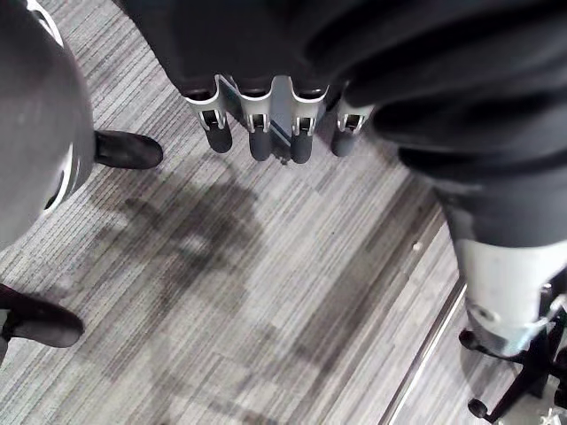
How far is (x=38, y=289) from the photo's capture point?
0.49 metres

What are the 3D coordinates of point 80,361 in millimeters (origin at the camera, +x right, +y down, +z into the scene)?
(-413, 278, 524)

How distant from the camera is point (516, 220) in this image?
0.224 feet

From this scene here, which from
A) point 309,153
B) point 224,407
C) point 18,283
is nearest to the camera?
point 309,153

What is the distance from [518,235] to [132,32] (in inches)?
25.54

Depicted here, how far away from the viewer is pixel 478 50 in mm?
46

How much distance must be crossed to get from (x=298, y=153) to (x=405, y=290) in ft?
2.50

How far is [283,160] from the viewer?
625 millimetres

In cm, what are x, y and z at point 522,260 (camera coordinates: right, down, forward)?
(6.6, 1.2, 7.7)

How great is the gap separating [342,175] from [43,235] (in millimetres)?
625

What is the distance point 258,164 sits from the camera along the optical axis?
60.3 centimetres

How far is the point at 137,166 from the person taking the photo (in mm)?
508

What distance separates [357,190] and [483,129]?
66.5 centimetres

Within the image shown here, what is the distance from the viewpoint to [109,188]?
507mm

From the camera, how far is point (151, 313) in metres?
0.56

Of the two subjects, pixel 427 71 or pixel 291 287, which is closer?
pixel 427 71

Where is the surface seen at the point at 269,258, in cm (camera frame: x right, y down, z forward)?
(-5.1, 9.1, 63.8)

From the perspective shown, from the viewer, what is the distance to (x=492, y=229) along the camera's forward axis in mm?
74

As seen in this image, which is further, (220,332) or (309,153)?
(220,332)

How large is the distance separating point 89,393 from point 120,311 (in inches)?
6.94

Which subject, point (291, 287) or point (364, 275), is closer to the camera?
point (291, 287)

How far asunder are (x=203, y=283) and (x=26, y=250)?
1.026 ft

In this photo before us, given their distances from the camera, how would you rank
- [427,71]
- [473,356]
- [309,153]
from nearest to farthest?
[427,71], [309,153], [473,356]
